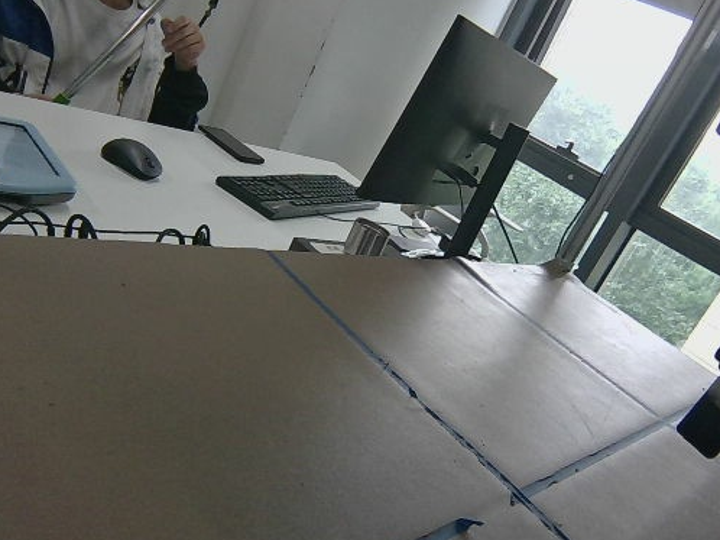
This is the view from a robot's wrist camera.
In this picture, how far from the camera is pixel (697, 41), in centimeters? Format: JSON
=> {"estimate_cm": 119}
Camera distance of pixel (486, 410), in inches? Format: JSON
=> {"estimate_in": 27}
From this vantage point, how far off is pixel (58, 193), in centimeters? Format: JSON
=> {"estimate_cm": 88}
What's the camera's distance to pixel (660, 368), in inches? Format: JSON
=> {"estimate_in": 43}
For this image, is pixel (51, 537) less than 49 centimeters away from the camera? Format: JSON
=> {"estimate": true}
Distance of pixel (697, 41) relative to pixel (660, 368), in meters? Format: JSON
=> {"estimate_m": 0.60}
